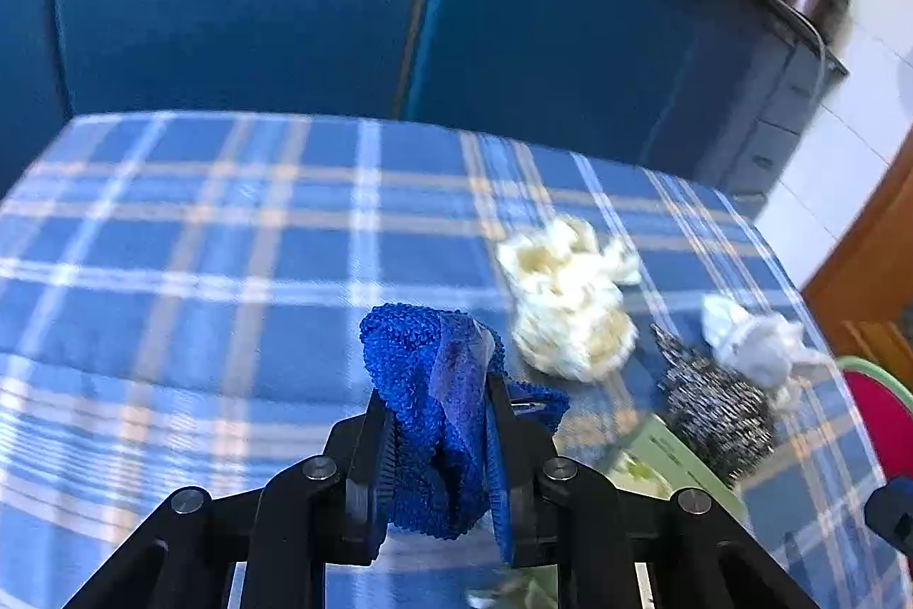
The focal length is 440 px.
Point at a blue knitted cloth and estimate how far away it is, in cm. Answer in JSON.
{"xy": [428, 360], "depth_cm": 10.6}
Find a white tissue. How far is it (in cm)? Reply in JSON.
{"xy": [575, 330], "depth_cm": 15.5}
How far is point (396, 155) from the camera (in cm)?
26.4
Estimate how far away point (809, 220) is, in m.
1.006
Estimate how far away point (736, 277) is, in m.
0.255
